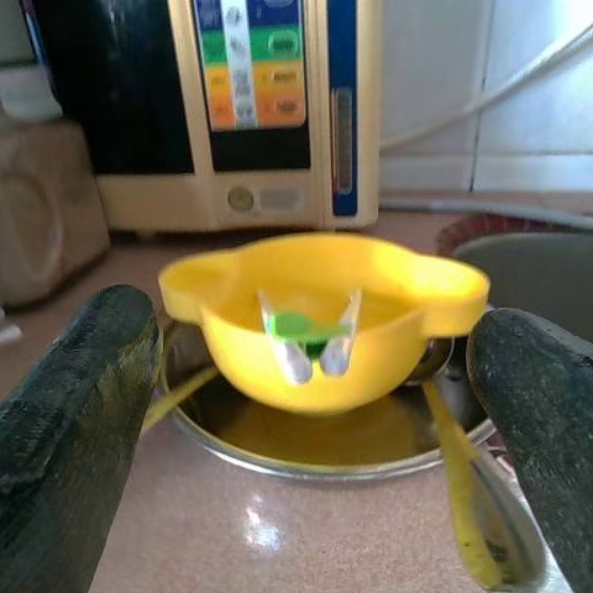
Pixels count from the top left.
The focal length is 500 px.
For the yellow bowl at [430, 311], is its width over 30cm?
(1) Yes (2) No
2
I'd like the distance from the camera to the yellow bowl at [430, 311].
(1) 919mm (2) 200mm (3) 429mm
2
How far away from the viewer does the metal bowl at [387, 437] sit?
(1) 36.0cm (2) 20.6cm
2
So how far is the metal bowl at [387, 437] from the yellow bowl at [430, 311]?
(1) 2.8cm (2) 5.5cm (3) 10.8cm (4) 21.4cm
2
